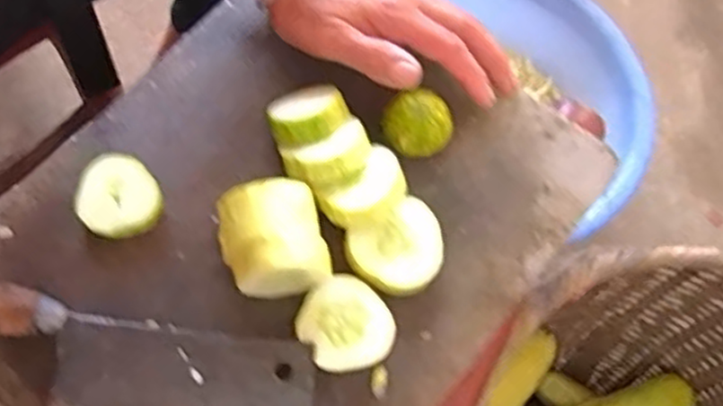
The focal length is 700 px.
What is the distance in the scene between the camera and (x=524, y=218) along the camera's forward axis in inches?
17.55

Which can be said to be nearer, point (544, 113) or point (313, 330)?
point (313, 330)

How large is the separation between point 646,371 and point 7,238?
633mm

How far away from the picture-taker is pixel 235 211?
0.381 meters

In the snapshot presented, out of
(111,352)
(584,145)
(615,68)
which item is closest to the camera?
(111,352)

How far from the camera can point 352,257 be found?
0.409m

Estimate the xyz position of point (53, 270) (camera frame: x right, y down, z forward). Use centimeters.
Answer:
(-18.8, 4.2, 40.7)

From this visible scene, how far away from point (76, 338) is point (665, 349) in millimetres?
582

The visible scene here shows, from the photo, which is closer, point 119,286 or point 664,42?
point 119,286

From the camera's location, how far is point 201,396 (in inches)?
15.11

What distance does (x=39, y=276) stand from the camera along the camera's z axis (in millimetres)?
406

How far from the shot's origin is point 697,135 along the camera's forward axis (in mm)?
950

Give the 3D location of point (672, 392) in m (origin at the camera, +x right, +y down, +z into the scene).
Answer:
(0.288, 0.178, 0.714)

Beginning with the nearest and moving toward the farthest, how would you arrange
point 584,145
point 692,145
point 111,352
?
point 111,352
point 584,145
point 692,145

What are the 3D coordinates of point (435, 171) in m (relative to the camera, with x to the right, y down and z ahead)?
(0.044, -0.020, 0.450)

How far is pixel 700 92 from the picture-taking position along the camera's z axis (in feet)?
3.169

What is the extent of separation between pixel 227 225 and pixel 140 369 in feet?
0.313

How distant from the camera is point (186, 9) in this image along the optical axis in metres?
0.660

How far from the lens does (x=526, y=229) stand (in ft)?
1.453

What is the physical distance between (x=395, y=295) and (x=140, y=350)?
0.149 metres

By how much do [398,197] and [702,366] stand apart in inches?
18.43

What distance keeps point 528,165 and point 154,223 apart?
235 mm

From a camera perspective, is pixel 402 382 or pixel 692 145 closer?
pixel 402 382
